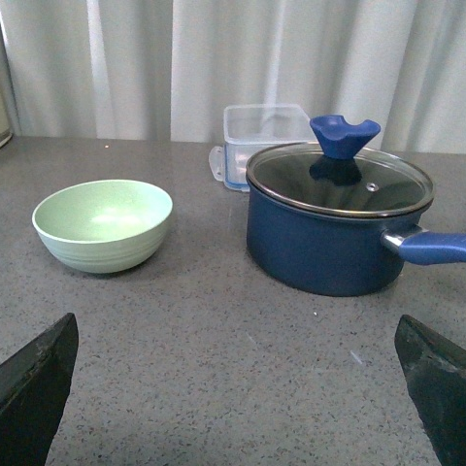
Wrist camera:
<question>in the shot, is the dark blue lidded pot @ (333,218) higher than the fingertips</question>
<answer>yes</answer>
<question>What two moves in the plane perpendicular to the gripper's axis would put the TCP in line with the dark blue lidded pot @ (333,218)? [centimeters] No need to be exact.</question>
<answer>right 10 and down 7</answer>
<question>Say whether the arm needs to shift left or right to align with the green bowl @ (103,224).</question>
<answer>left</answer>
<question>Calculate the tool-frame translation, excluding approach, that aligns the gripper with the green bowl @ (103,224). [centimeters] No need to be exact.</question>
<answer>left 12 and down 14</answer>
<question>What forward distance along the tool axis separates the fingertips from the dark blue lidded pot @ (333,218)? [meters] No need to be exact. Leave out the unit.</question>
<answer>0.19</answer>
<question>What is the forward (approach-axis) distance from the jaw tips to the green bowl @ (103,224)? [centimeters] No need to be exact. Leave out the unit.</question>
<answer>31</answer>
